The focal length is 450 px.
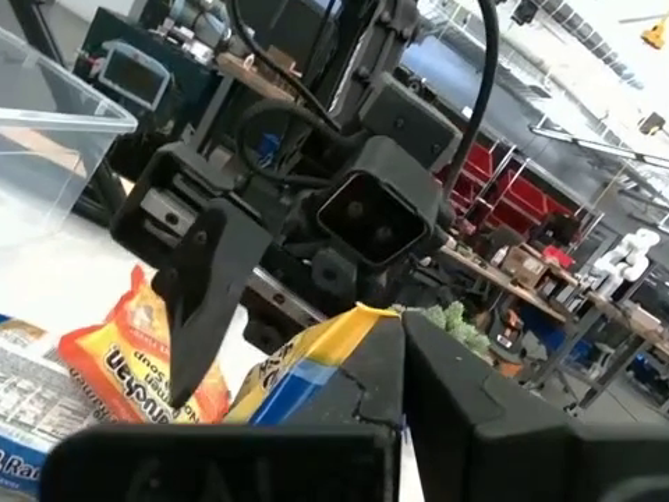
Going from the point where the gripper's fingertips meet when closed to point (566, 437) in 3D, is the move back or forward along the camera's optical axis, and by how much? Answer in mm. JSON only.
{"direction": "back", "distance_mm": 72}

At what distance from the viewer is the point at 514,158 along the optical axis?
456.8 cm

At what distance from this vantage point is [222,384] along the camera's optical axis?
37.9 cm

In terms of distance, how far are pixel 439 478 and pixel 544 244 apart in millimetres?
4660

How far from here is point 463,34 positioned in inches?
182.52

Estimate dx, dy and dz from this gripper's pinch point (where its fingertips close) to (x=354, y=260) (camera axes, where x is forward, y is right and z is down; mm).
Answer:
(114, -5, -15)

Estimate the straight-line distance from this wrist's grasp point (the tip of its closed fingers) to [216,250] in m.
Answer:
0.095

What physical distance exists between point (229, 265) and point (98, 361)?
15.7 centimetres

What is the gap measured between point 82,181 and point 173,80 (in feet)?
7.419

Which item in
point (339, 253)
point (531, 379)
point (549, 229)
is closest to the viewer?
point (339, 253)

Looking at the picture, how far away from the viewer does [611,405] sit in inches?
161.34

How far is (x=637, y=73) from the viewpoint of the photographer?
399.7 cm

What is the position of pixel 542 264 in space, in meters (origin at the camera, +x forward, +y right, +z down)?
(3.520, 1.662, 0.105)

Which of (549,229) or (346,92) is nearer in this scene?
(346,92)

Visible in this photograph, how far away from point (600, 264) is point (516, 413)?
11.917 feet

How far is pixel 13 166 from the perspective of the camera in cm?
36.7

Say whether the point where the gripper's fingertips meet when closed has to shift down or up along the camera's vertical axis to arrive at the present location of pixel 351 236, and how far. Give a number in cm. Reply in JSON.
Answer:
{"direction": "up", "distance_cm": 2.6}

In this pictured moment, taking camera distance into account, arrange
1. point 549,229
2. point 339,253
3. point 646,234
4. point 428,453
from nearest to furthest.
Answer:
point 428,453, point 339,253, point 646,234, point 549,229

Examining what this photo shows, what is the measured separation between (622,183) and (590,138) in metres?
0.609

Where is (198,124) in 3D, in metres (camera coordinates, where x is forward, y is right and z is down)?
(2.563, -0.761, -0.708)

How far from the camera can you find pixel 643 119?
4.171 m

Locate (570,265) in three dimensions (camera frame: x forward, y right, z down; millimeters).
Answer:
(3877, 2084, 129)

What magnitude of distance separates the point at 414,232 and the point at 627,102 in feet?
16.535

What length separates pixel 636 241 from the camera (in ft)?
9.921

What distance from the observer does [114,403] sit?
285 mm

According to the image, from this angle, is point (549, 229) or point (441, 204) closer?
point (441, 204)

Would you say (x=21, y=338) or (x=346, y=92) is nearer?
(x=21, y=338)
